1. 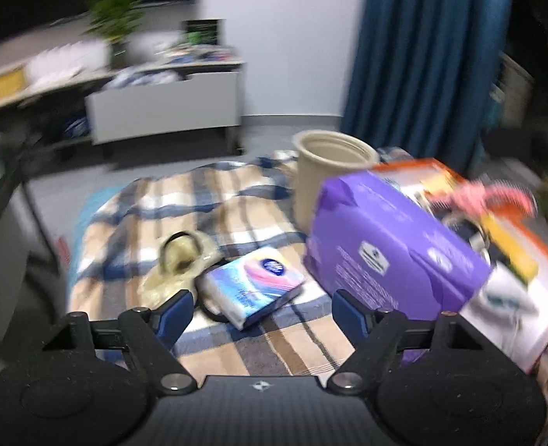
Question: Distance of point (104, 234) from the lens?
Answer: ~281 millimetres.

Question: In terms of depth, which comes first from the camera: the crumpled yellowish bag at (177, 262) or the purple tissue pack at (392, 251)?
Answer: The purple tissue pack.

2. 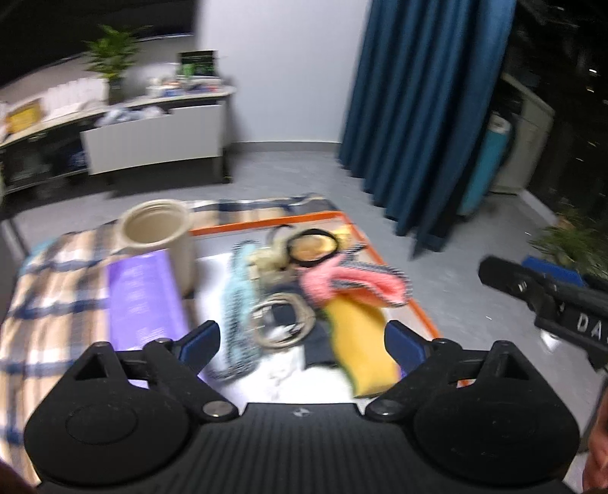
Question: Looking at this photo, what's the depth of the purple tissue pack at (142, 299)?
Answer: ~198 millimetres.

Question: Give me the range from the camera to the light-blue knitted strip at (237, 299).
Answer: ~284 millimetres.

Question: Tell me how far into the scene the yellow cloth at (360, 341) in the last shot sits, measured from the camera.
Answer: ~248 millimetres.

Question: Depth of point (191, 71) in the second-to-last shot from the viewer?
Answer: ~1026 millimetres.

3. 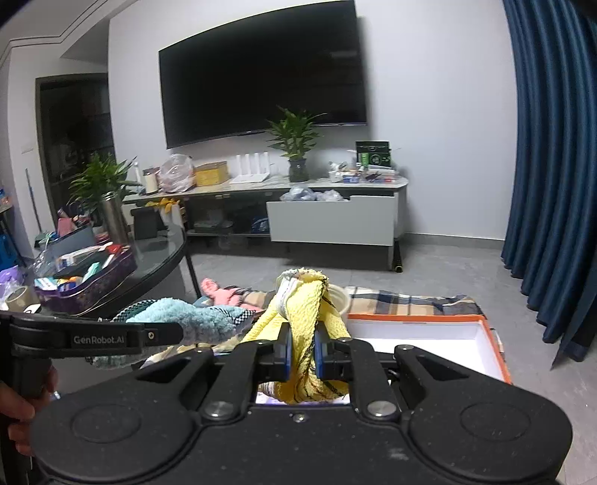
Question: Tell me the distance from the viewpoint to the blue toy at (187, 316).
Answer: ~220 millimetres.

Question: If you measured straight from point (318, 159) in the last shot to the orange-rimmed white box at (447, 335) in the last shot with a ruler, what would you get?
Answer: ~1432 millimetres.

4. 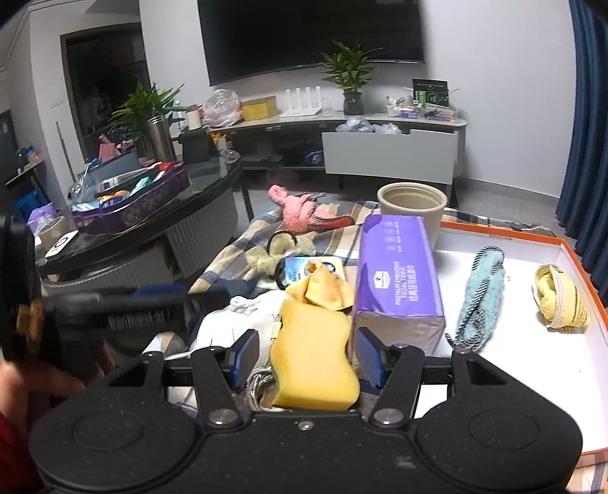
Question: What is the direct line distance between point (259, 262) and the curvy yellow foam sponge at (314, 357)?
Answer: ~186 millimetres.

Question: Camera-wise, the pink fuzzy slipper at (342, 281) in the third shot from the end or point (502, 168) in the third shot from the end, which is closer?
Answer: The pink fuzzy slipper at (342, 281) in the third shot from the end.

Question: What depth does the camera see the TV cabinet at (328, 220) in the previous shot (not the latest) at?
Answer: ~1289 millimetres.

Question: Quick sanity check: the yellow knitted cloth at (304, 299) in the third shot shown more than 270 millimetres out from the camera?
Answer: No.

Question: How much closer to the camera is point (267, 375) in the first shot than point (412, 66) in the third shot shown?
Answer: 1001 millimetres.

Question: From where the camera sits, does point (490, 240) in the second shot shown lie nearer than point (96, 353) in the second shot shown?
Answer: No.

